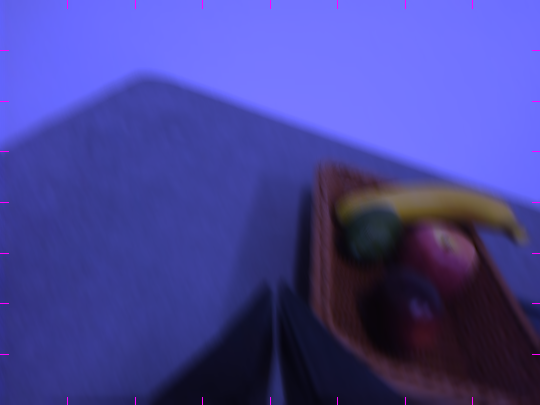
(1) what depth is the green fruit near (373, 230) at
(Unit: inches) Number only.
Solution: 15.0
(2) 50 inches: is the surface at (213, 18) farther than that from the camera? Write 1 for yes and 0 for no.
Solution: 0
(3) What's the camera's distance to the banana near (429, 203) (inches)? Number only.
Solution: 17.3
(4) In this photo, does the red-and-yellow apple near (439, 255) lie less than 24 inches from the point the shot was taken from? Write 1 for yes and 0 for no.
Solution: 1
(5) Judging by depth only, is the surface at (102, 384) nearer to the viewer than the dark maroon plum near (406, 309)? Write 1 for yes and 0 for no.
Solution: 1
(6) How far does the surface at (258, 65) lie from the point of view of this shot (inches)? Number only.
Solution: 27.1
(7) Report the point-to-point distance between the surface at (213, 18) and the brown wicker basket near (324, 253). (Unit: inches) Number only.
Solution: 20.1
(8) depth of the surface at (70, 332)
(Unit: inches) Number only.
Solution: 10.2
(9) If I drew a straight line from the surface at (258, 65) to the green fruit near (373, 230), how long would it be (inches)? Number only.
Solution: 17.0
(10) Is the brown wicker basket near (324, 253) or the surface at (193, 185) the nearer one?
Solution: brown wicker basket near (324, 253)
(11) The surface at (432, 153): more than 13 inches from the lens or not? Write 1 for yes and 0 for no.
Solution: 1
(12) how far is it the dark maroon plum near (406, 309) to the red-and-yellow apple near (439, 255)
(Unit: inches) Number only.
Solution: 3.3
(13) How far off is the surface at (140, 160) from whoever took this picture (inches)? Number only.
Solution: 18.0
